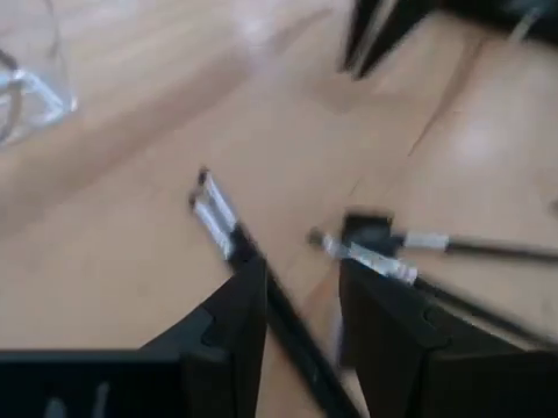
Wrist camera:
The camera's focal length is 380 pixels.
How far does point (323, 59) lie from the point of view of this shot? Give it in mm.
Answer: 297mm
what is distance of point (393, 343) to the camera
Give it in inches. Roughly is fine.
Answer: 3in
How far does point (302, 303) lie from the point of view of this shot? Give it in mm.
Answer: 154mm
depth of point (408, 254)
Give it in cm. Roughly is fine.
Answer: 18cm
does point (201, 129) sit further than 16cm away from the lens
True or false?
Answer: true
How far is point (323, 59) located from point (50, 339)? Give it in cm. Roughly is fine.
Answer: 26cm
